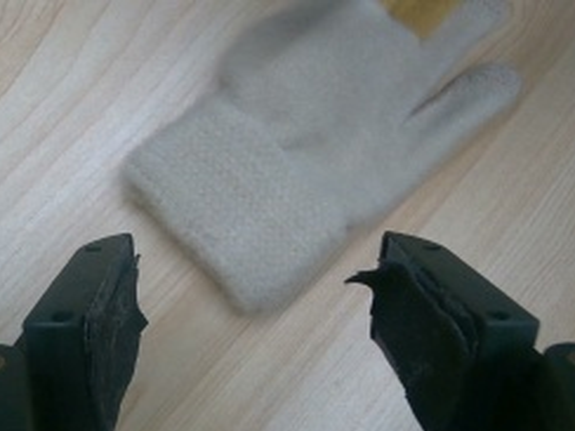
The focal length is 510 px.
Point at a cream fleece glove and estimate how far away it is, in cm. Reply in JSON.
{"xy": [291, 158], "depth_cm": 18.7}
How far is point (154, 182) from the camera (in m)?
0.180
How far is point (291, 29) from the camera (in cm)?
21.7
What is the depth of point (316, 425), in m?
0.181
